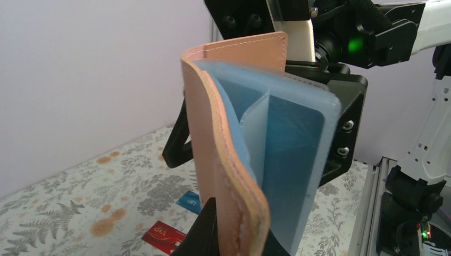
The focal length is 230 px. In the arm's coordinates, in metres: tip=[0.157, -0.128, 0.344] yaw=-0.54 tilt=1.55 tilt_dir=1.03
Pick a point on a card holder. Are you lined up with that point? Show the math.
Card holder: at (282, 108)
Where the gripper would land if it went straight down: (230, 210)
Offset right in the picture: about 0.019 m
Offset up in the picture: about 0.014 m
Picture right, in the arm's axes = (cos(yaw), sin(yaw)) = (cos(-0.54), sin(-0.54)) = (0.858, -0.514)
Picture up, in the arm's axes = (-sin(yaw), cos(yaw)) = (0.514, 0.858)
Move = offset right * picture right + offset up * picture up = 0.019 * (0.858, -0.514) + 0.014 * (0.514, 0.858) = (0.023, 0.002) m
Goal = tip + move = (0.157, -0.128) + (0.023, 0.002) = (0.180, -0.126) m
Length of the move = sqrt(0.023^2 + 0.002^2) = 0.023 m
Lined up (within 0.02 m)? 0.023 >= 0.02, so no
